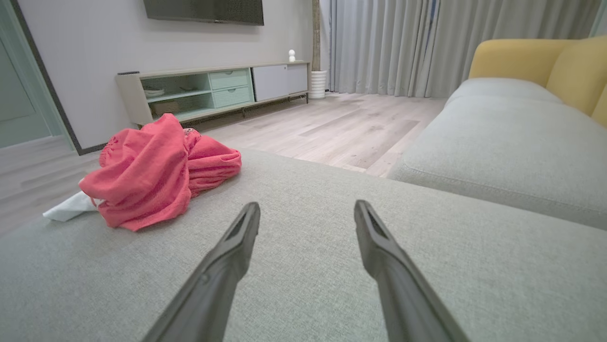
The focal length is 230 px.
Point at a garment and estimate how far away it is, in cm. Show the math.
Position in the image: (156, 175)
Edge pixels: (129, 128), (187, 208)
Size in the image = √((187 − 129)² + (208 − 128)²) = 99 px
True size ≈ 13.4 cm
Depth = focal length × true size ÷ size in the image = 230 × 13.4 ÷ 99 = 31.1 cm
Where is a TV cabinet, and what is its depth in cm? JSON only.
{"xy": [213, 90], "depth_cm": 200.8}
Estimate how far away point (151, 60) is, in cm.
189.5
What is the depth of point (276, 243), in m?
0.26
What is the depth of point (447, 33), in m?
2.77
